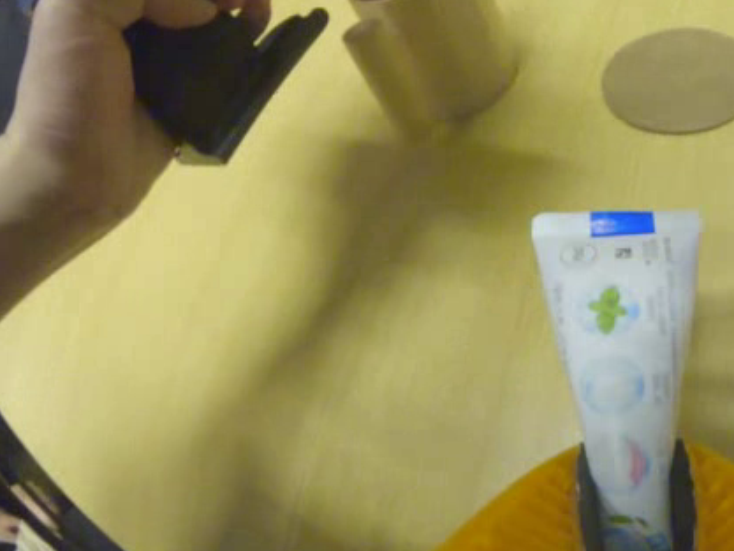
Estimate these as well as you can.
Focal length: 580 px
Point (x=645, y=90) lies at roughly 0.266 metres from the camera.
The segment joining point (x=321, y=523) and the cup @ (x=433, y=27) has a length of 0.281 metres.
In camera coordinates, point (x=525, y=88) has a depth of 0.311 metres.
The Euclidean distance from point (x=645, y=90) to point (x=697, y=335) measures 0.164 metres.
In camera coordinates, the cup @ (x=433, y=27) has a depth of 0.272 metres.
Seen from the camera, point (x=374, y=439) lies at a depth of 0.252 metres.
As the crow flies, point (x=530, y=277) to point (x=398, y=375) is 0.081 metres.
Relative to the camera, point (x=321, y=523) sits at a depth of 0.248 metres.
